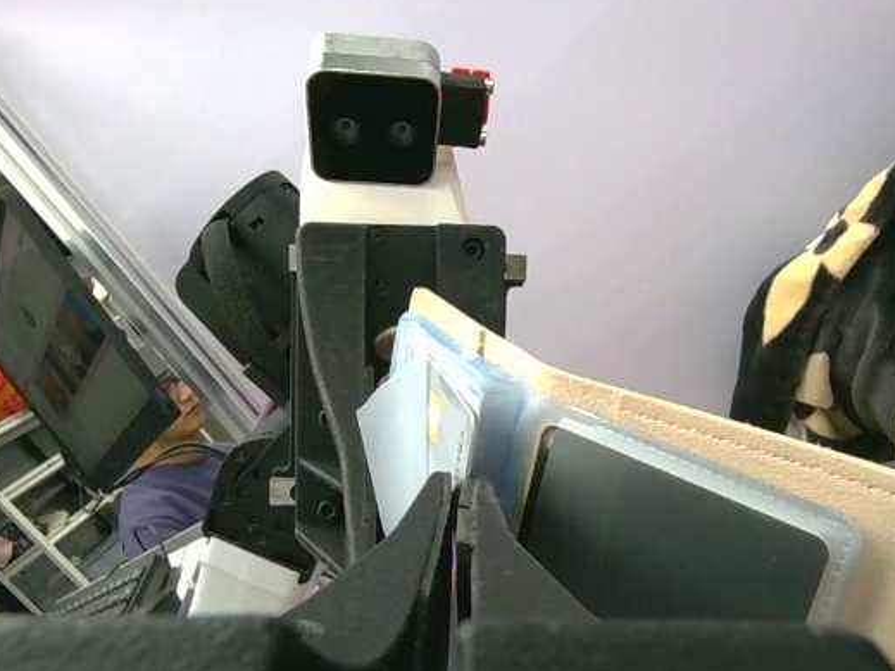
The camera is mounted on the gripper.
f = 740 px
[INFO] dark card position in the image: <675, 542>
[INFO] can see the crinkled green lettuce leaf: no
